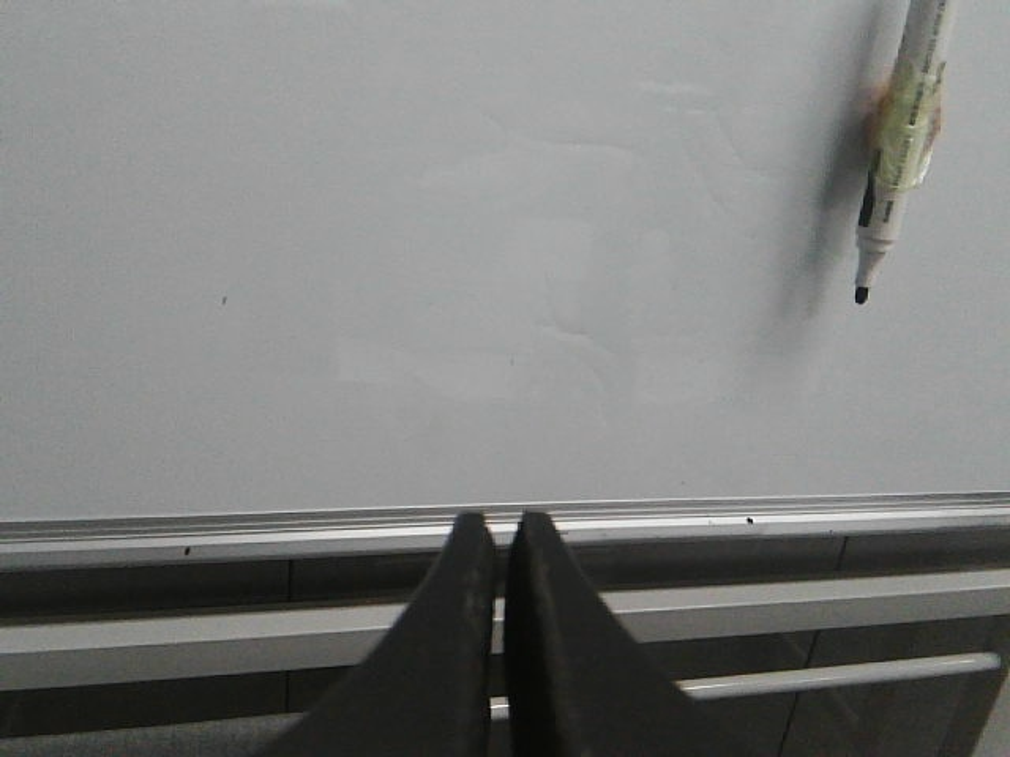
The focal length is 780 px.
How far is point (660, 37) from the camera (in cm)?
26.4
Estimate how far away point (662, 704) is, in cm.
6.8
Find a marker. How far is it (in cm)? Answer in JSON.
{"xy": [906, 130], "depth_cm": 27.1}
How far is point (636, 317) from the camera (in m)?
0.302
